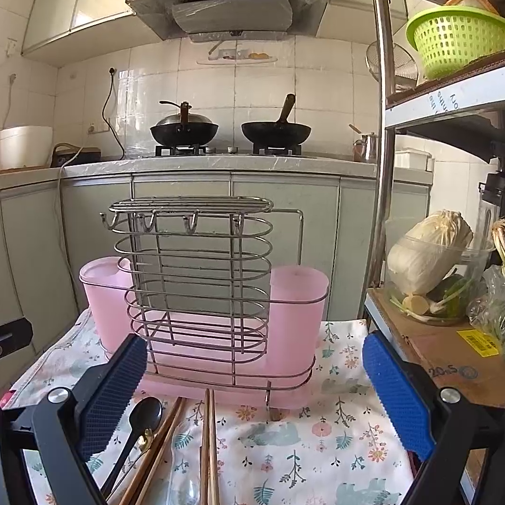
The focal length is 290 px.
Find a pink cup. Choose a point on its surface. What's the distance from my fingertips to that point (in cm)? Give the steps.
Where the fingertips would meet: at (257, 334), depth ≈ 12.9 cm
Pink cup: at (300, 288), depth ≈ 27.0 cm
Ahead = object depth - fingertip depth = 27.0 - 12.9 = 14.1 cm
Right of the fingertips ≈ 4.1 cm
Down from the fingertips ≈ -0.4 cm
Total distance = √(ahead² + right² + down²) = √(14.1² + 4.1² + (-0.4)²) = 14.7 cm
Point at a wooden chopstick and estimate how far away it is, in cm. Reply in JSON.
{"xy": [159, 438], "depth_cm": 25.9}
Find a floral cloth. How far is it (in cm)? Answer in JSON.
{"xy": [315, 479], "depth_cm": 22.1}
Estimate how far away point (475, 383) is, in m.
0.280
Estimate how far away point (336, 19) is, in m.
1.069
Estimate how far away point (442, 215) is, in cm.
49.1
